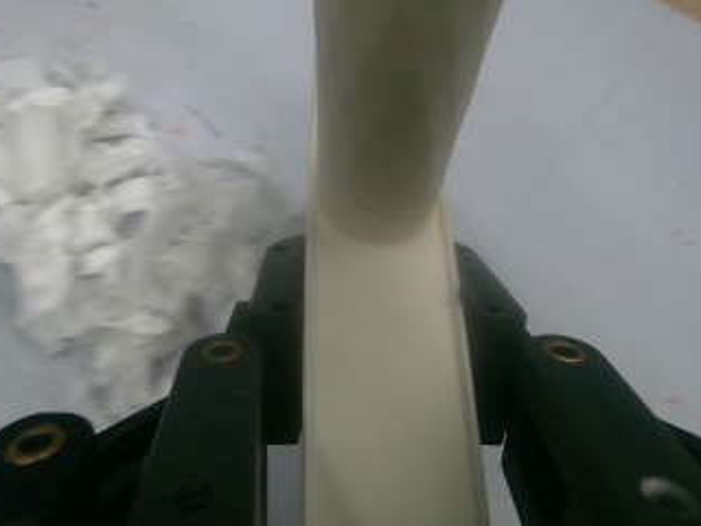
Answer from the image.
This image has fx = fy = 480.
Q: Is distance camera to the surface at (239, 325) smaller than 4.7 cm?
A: No
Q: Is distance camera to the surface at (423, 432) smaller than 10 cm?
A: Yes
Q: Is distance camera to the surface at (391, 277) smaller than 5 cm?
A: No
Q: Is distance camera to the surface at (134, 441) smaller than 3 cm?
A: No
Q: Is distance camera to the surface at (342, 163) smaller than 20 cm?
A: Yes
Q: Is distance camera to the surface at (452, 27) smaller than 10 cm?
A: Yes
